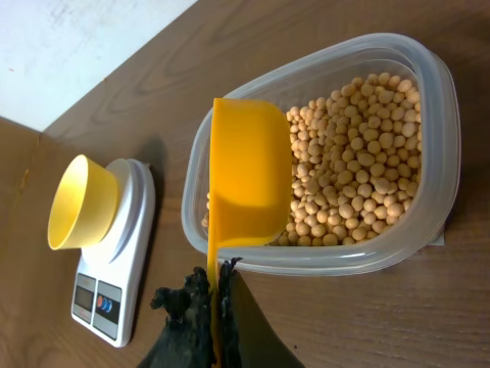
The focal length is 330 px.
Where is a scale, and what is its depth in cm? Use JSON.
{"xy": [109, 269], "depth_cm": 39.6}
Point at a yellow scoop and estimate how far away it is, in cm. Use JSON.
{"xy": [250, 131], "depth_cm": 10.7}
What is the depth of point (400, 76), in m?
0.164
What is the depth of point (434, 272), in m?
0.173
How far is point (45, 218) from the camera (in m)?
0.767
